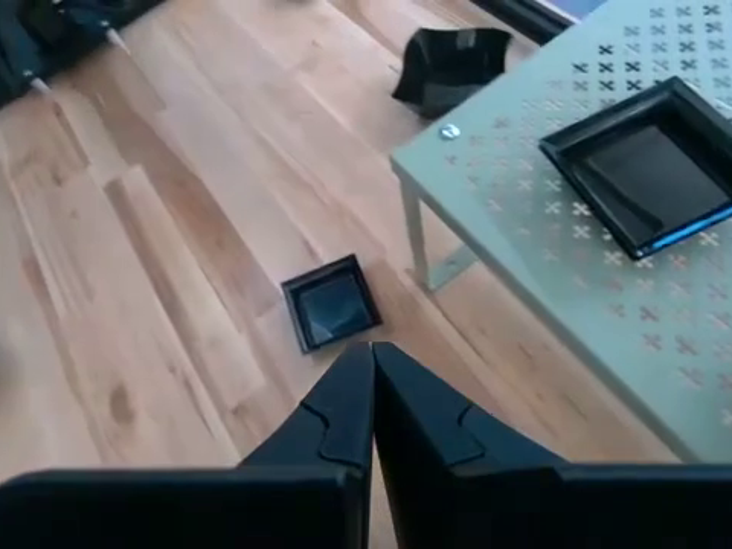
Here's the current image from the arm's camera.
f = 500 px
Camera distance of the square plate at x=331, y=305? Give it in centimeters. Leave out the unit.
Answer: 37.6
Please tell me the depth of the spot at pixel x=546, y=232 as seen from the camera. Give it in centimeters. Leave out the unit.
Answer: 21.1
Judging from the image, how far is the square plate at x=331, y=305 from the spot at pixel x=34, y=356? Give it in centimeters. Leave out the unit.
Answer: 26.8
